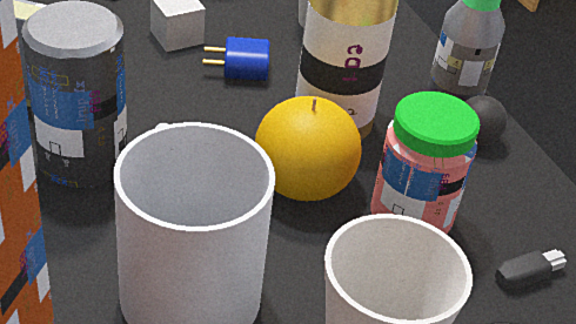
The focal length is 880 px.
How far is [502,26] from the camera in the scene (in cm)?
71.2

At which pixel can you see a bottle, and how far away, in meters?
(352,15), 0.620 meters

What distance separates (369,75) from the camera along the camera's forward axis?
0.660 metres

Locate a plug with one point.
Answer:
(529,269)

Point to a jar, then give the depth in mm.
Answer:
[427, 159], 572 mm

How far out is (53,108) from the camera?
58.0 cm

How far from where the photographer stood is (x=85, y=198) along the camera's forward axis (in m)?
0.625

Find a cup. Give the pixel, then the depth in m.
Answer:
[395,287], 0.538 m

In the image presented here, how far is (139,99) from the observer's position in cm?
71.8

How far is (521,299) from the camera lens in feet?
1.952

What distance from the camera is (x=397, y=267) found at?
53.0 cm

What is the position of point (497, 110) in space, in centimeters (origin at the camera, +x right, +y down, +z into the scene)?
(16.3, -4.0, 69.1)

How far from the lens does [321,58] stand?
2.134 ft
